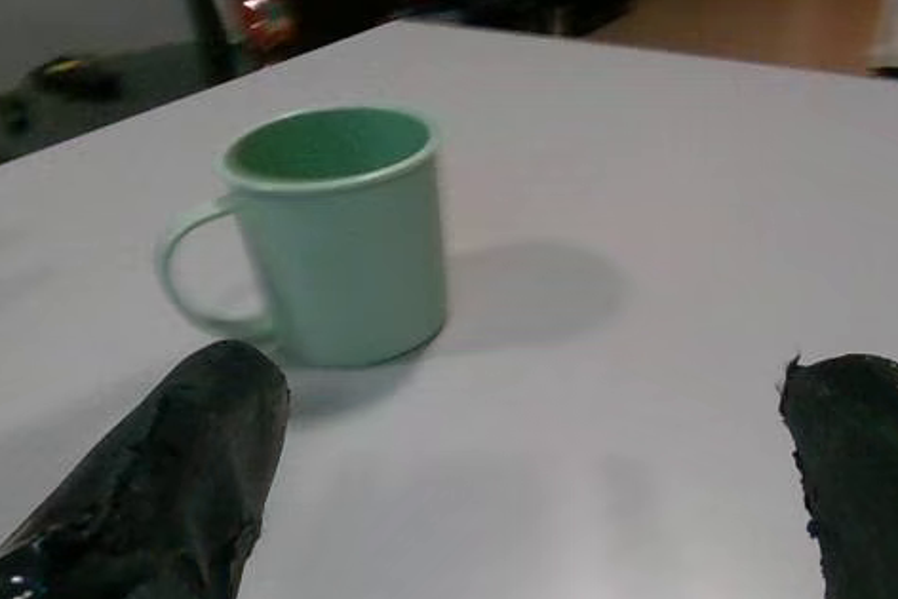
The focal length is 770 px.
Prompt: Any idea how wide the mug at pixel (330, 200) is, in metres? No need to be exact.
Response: approximately 0.10 m

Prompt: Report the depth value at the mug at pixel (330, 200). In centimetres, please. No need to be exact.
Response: approximately 26 cm

